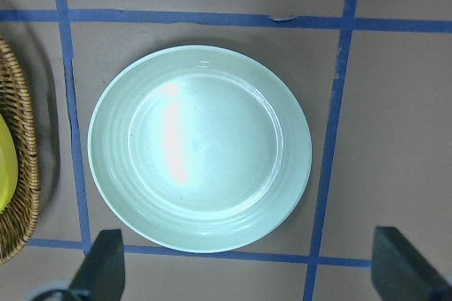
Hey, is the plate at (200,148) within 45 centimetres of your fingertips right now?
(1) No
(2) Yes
(2)

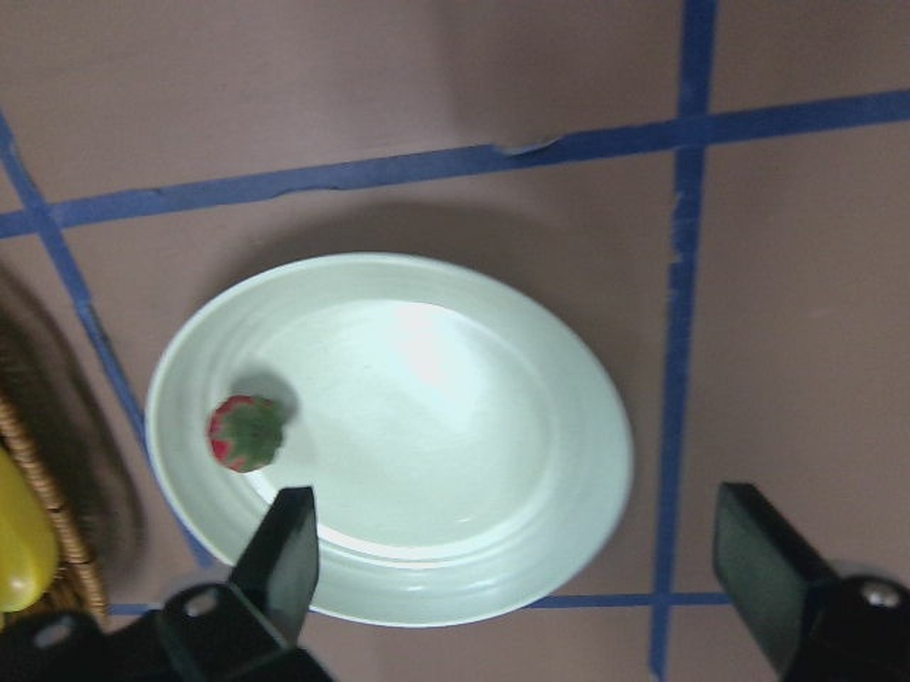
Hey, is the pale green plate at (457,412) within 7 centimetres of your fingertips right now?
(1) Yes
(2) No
(2)

